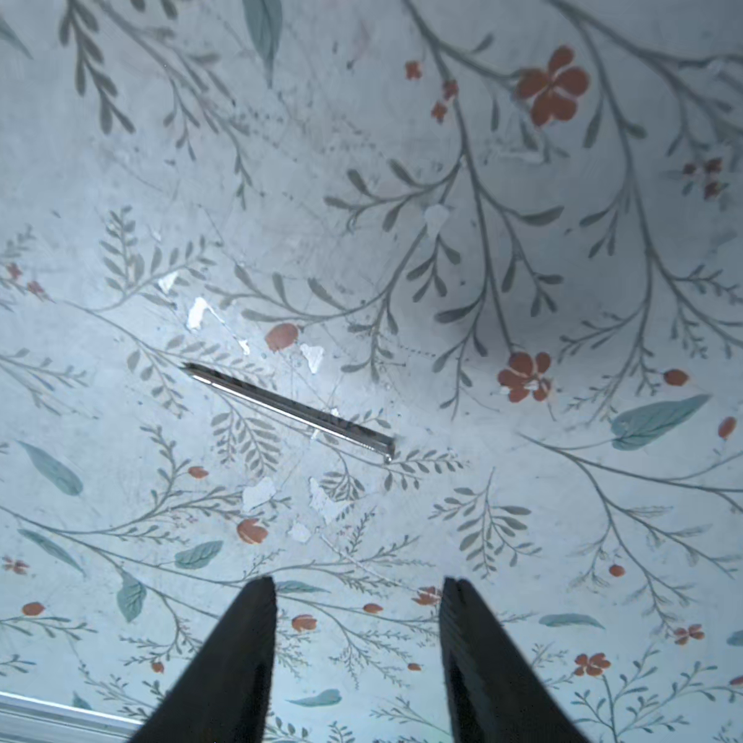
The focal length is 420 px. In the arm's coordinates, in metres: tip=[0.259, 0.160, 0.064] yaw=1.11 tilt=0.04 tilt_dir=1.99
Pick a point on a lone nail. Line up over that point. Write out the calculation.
Lone nail: pixel (288, 409)
Spot straight below the gripper: (362, 443)
Gap right in the picture ≈ -0.025 m
Gap up in the picture ≈ 0.013 m
Picture right, in the arm's axes = (cos(yaw), sin(yaw)) = (cos(1.11), sin(1.11)) = (0.445, 0.896)
Picture up, in the arm's axes = (-sin(yaw), cos(yaw)) = (-0.896, 0.445)
Move = gap right · picture right + gap up · picture up = -0.025 · (0.445, 0.896) + 0.013 · (-0.896, 0.445) = (-0.023, -0.017) m
Target = tip + move = (0.259, 0.160) + (-0.023, -0.017) = (0.236, 0.143) m
Length of the move = √((-0.023)² + (-0.017)²) = 0.029 m
Already lined up (within 0.02 m)? 0.029 ≥ 0.02, so no
